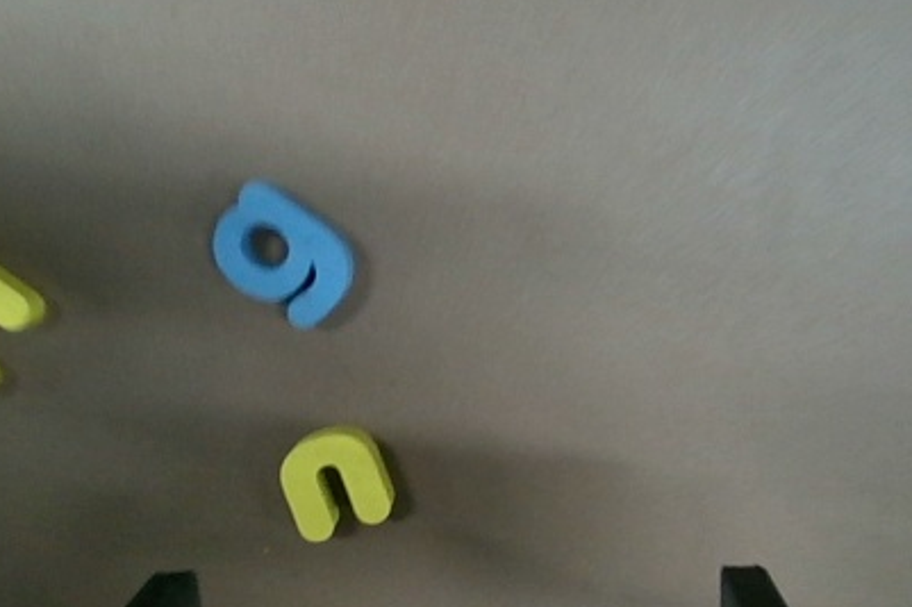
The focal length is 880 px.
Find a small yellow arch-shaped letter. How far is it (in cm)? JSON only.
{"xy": [346, 451], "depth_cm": 20.7}
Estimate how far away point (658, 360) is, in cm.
21.3
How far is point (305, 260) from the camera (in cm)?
20.3
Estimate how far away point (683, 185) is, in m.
0.209
